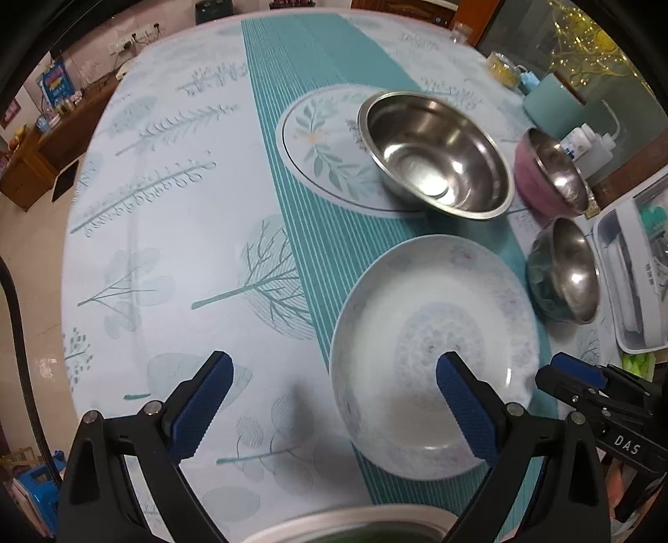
[request] I'd like to know which is nearer the camera: the spot at pixel (307,493) or the spot at pixel (166,408).
A) the spot at pixel (166,408)
B) the spot at pixel (307,493)
[reply] A
[request] What's the depth to the spot at pixel (261,461)?
A) 325 mm
B) 149 mm
[reply] B
[request] Estimate how far from the lens the spot at pixel (451,160) is.
A) 47 mm
B) 104 mm
C) 229 mm
[reply] C
[request] How far away does the spot at pixel (412,293) sit from the point where this was shot?
A) 106 mm
B) 184 mm
[reply] B
